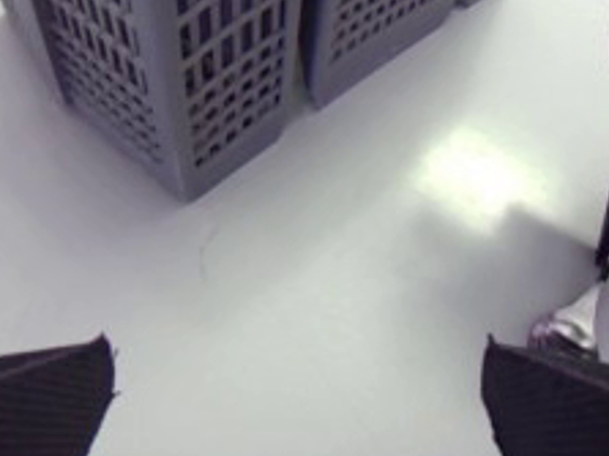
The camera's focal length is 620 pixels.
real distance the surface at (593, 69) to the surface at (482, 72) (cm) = 6.0
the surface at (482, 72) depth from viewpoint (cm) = 24.9
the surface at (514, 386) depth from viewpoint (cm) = 9.2
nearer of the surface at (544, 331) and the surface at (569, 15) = surface at (544, 331)
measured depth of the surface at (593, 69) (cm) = 25.8
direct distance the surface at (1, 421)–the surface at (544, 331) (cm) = 16.6
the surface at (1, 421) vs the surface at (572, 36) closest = surface at (1, 421)
